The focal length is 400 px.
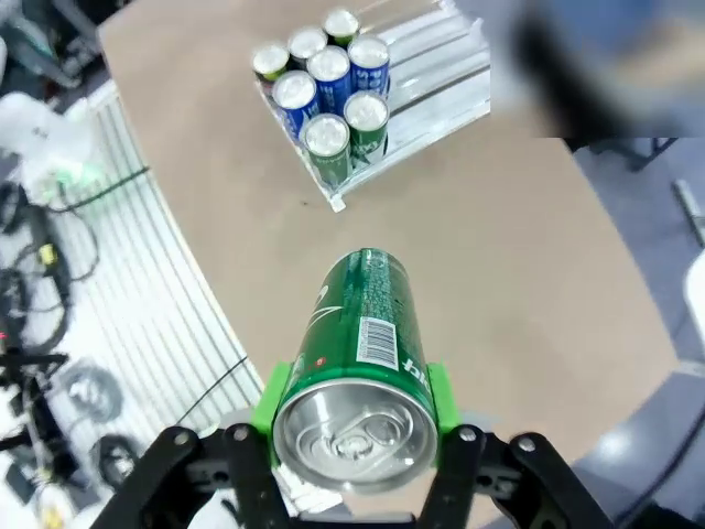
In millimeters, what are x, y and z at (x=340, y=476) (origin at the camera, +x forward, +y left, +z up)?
(109, 3, -61)

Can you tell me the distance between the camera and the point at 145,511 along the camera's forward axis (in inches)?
2.87

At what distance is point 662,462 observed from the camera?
130.7cm

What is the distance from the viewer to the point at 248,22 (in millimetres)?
599

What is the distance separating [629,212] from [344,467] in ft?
6.12

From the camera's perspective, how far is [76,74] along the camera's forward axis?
144.5 centimetres

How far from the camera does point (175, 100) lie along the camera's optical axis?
0.59 meters

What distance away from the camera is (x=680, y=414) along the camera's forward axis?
131.9cm

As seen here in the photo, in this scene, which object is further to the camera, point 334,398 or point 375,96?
point 375,96

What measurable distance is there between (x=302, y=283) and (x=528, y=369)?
1.158ft

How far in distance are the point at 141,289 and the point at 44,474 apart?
49.0 cm

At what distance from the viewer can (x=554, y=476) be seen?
0.270ft

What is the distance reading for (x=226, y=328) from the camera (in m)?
0.69

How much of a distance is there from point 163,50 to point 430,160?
0.53 meters

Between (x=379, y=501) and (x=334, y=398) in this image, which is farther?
(x=379, y=501)

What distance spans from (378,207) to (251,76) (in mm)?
310

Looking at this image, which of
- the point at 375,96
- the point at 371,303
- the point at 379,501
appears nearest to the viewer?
the point at 371,303

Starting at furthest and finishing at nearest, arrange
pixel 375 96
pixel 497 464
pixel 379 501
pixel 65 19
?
pixel 65 19 → pixel 379 501 → pixel 375 96 → pixel 497 464

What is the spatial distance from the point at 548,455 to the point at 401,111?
1.843 feet

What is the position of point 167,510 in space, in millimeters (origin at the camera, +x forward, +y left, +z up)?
(83, 48, -62)

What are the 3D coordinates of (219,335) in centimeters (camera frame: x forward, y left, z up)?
(68.6, 23.8, -11.1)

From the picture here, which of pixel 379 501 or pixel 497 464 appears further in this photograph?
pixel 379 501

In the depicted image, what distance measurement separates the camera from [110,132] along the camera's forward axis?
2.411 feet
